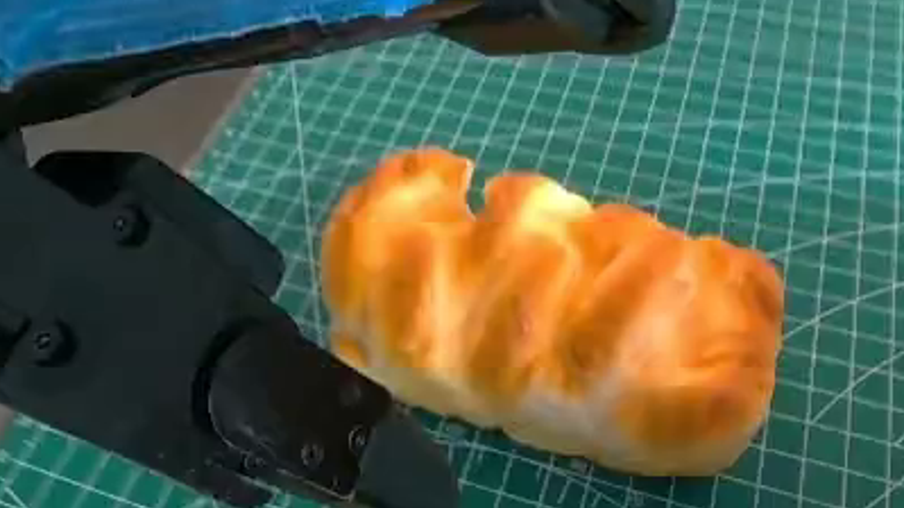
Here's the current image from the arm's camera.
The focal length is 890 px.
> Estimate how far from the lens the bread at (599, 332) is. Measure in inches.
7.5 inches
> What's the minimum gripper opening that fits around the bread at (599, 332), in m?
0.057 metres
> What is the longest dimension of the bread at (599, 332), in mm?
106 millimetres
